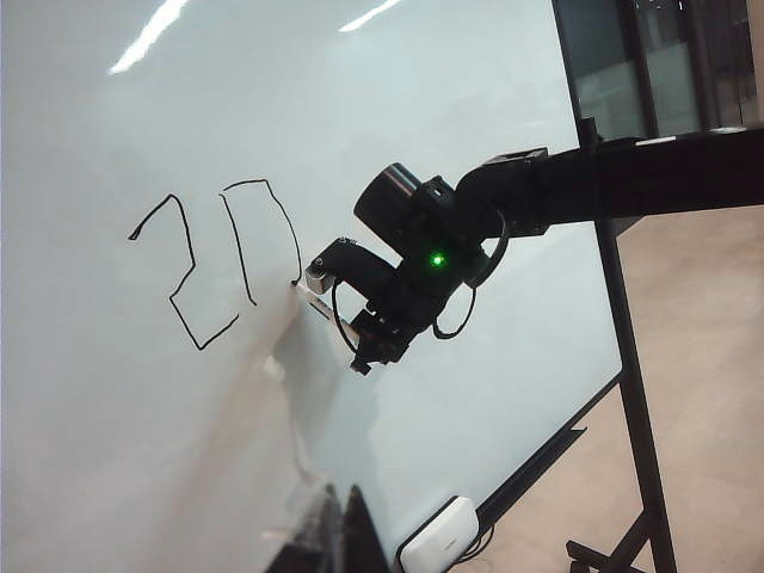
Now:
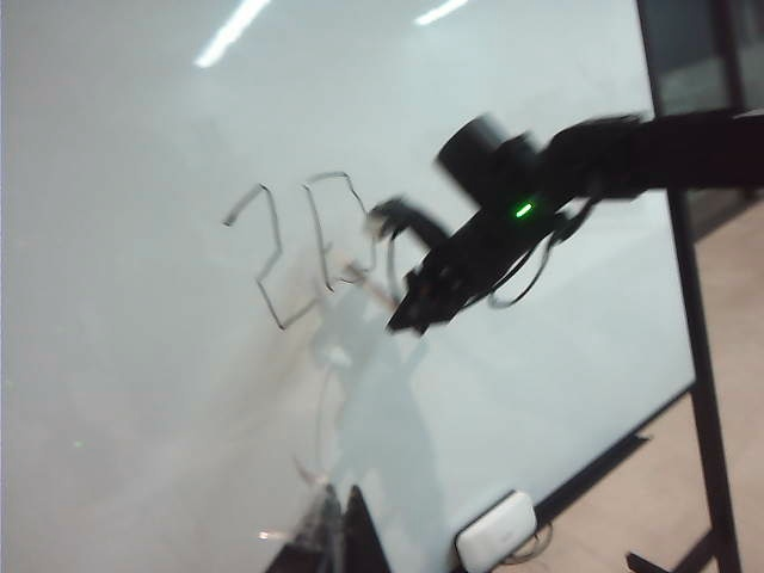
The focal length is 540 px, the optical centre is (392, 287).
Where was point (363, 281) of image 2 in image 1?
[289, 291]
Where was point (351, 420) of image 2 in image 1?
[284, 439]
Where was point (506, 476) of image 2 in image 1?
[450, 479]
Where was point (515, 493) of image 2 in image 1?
[457, 498]
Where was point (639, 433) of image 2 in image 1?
[573, 426]
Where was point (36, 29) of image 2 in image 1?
out of view
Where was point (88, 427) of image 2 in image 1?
out of view
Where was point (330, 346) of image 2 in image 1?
[258, 360]
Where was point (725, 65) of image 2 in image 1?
[634, 69]
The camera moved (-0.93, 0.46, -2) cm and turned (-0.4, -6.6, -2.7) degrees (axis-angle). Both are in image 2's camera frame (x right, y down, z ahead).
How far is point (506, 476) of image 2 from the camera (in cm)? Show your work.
Same point in image 1: (450, 479)
Lens distortion: small
With the camera's turn undone = (450, 479) rotated by (0.4, 6.6, 2.7) degrees = (504, 482)
Shift in y = 482 - 476 = 6 px, too small to triangulate
Depth by eye ≈ 76.8 cm
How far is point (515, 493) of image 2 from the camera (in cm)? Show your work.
Same point in image 1: (457, 498)
Lens distortion: small
With the camera's turn undone = (457, 498) rotated by (0.4, 6.6, 2.7) degrees = (511, 502)
Shift in y = 502 - 493 = 9 px, too small to triangulate
Depth by eye ≈ 76.3 cm
